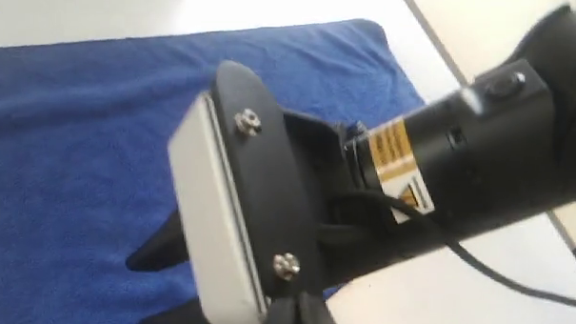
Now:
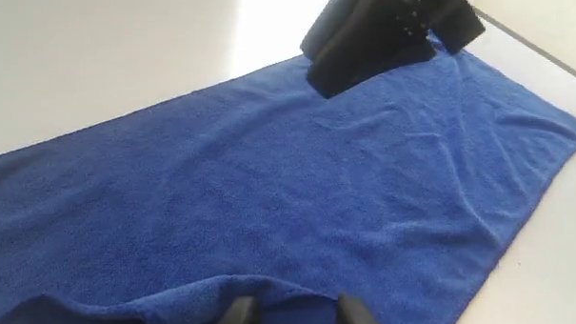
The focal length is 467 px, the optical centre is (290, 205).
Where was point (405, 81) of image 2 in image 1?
[334, 88]
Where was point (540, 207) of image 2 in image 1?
hidden
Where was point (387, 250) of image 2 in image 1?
hidden
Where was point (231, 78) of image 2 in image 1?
[169, 36]
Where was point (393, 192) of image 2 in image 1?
hidden
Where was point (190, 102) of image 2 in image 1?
[119, 52]
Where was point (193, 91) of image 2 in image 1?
[125, 41]
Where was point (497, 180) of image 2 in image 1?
hidden
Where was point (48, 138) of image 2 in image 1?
out of view
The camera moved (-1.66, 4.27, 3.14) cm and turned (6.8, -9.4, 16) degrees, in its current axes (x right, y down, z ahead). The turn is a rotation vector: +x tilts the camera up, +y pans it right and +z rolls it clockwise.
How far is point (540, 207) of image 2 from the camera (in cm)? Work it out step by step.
Same point in image 1: hidden, so can't triangulate
Depth by eye: about 43.4 cm
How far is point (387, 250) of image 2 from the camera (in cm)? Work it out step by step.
Same point in image 1: hidden, so can't triangulate
Depth by eye: about 33.9 cm
